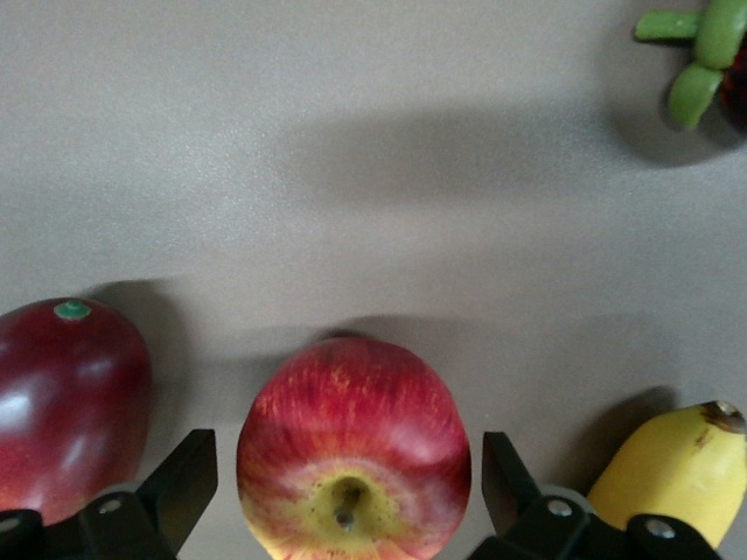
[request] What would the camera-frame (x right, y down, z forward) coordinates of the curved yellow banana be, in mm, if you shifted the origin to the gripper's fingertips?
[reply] (117, 2, -7)
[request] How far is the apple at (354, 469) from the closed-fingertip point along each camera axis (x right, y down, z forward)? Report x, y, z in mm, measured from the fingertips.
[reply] (4, -13, -45)
